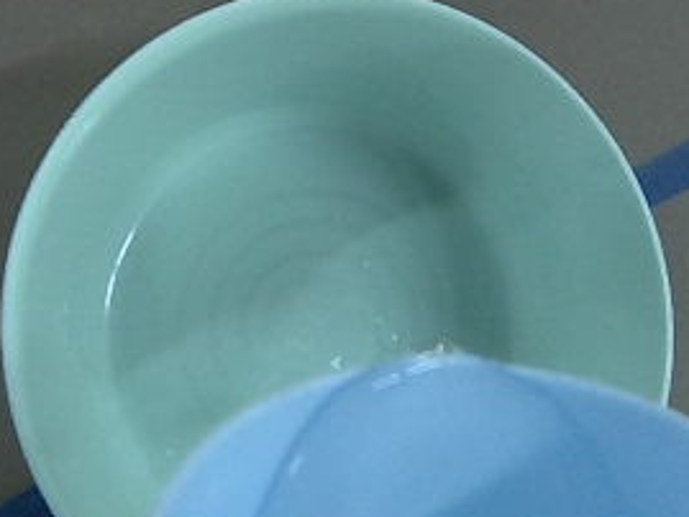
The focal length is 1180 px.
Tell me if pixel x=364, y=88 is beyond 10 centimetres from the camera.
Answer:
yes
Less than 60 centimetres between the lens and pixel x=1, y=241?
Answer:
yes
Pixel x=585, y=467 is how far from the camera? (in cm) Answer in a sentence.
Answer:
It's roughly 17.6 centimetres from the lens.
